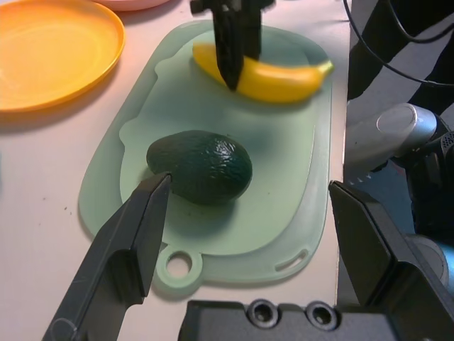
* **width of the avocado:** 5.5 cm.
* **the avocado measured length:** 8.6 cm.
